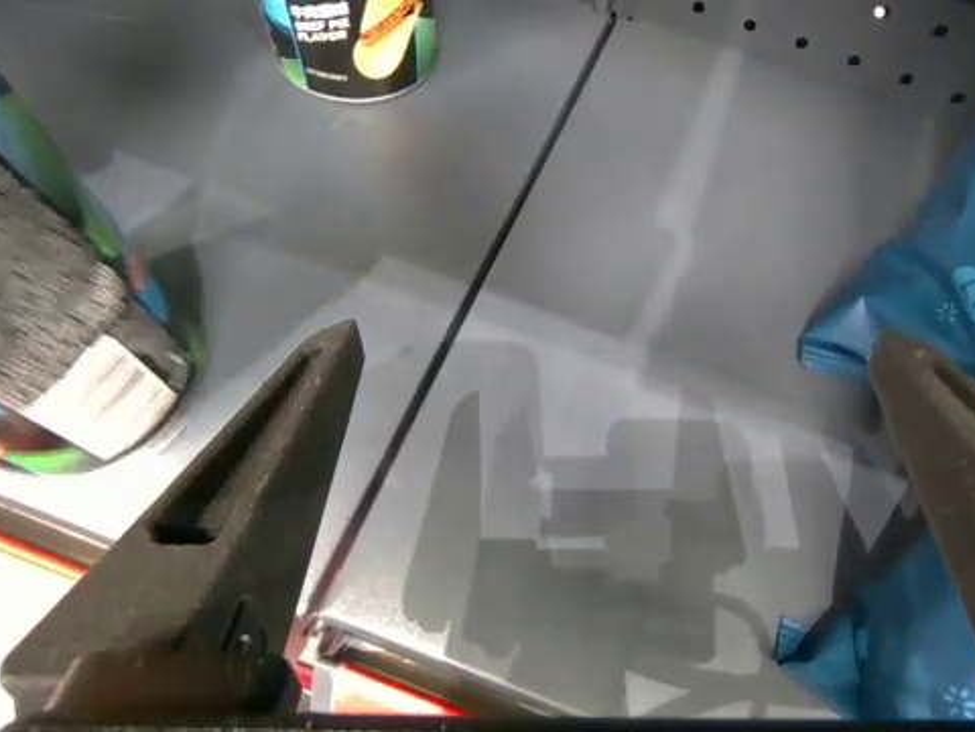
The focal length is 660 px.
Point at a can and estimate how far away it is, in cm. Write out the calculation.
Location: (354, 43)
Opposite edges: (275, 50), (435, 50)
Size in the image = 435 − 275 = 160 px
Physical size ≈ 6.4 cm
Depth = focal length × physical size / size in the image = 660 × 6.4 / 160 = 26.4 cm
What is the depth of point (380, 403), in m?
0.216
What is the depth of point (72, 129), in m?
0.263
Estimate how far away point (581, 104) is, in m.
0.292
